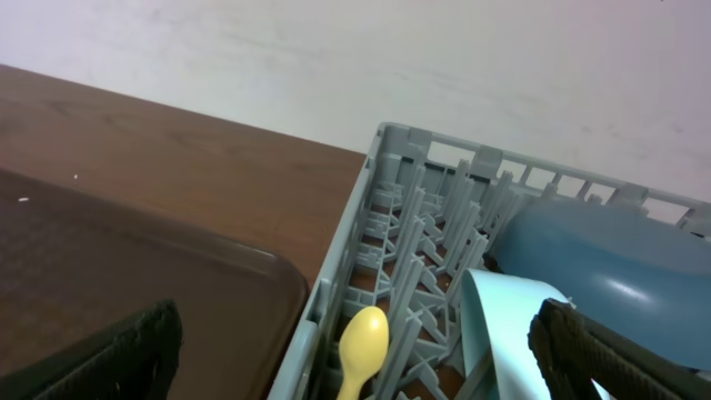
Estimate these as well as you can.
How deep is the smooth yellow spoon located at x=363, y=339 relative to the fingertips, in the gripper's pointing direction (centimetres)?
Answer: 10.9 centimetres
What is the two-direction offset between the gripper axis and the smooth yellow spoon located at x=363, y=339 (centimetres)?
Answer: 0.7 centimetres to the right; 11.6 centimetres down
